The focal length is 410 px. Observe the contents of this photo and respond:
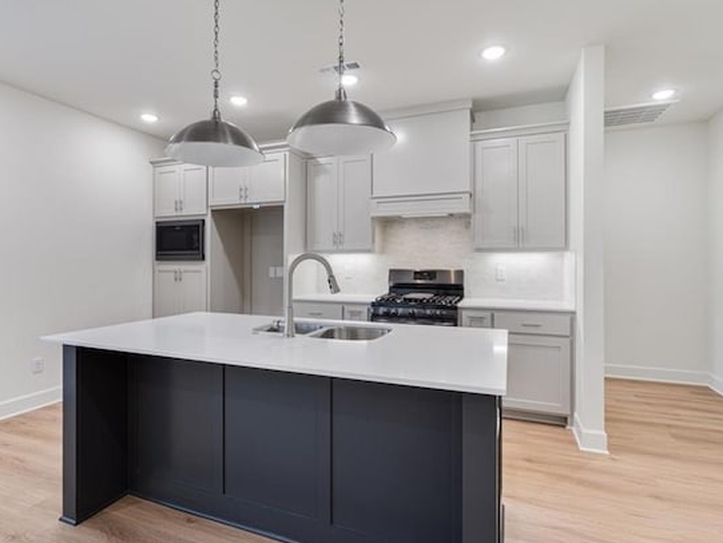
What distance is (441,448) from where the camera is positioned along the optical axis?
1.66m

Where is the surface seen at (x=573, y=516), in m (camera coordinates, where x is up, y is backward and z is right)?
(-1.26, -2.14, 1.09)

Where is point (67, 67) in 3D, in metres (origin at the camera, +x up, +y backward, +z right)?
(1.55, -3.11, -2.24)

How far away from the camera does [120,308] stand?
172 inches

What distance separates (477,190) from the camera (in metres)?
3.77

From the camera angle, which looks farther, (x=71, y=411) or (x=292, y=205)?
(x=292, y=205)

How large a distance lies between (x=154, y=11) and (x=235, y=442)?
97.8 inches

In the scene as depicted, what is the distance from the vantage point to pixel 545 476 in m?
2.53

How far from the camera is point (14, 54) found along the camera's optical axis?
2889 millimetres

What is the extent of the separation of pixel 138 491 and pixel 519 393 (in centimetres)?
275

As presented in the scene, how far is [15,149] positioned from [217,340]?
2996 mm

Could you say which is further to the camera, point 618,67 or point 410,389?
point 618,67

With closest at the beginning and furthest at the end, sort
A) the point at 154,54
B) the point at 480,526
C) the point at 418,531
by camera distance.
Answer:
1. the point at 480,526
2. the point at 418,531
3. the point at 154,54

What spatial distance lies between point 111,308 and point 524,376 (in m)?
4.06

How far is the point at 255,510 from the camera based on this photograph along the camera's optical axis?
1.98 m

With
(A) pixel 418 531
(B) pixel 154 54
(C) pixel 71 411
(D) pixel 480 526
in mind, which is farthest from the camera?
(B) pixel 154 54

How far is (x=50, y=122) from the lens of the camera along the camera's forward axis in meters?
3.71

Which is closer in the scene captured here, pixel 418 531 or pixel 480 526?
pixel 480 526

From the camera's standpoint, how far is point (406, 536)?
1712mm

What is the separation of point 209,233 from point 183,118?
3.95ft

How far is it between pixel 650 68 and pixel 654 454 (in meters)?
2.80

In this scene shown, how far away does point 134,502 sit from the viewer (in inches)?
87.9

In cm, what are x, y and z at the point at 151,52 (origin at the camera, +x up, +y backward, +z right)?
(156, -291, -149)
